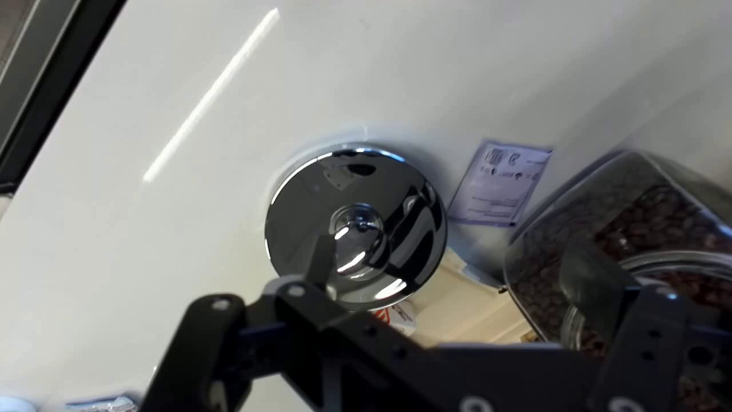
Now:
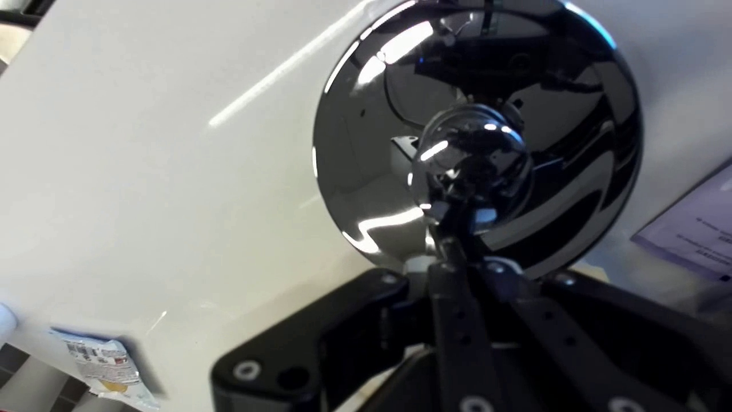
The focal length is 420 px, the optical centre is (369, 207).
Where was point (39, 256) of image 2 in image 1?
[42, 352]
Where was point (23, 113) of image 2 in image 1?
[8, 259]
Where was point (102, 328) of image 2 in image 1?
[108, 390]
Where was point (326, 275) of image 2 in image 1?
hidden
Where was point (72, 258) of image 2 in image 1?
[69, 345]
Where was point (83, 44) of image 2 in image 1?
[41, 206]
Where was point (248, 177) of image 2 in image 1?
[182, 253]
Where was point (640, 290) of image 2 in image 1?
[468, 246]
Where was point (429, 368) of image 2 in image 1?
on the gripper
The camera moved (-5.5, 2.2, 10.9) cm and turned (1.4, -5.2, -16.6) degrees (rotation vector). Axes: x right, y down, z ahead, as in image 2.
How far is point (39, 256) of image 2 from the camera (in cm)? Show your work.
Same point in image 1: (42, 352)
Lens distortion: small
With the camera's turn undone = (42, 352) rotated by (-1.4, 5.2, 16.6) degrees = (71, 265)
Parallax in x = 71 - 39 = 32 px
Pixels from centre = 71 - 369 = -298 px
Depth = (focal length × move right - pixels from centre × move ahead) / parallax = (420 × (-5.5) - (-298) × 10.9) / 32 = (-2310 - (-3248.2)) / 32 = 938.2 / 32 = 29.3 cm
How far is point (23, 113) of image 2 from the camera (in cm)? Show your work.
Same point in image 1: (8, 259)
Lens distortion: small
With the camera's turn undone = (8, 259) rotated by (-1.4, 5.2, 16.6) degrees = (68, 172)
Parallax in y = 172 - 113 = 59 px
Pixels from centre = 172 - 207 = -35 px
Depth = (focal length × move down - pixels from centre × move ahead) / parallax = (420 × 2.2 - (-35) × 10.9) / 59 = (924 - (-381.5)) / 59 = 1305.5 / 59 = 22.1 cm
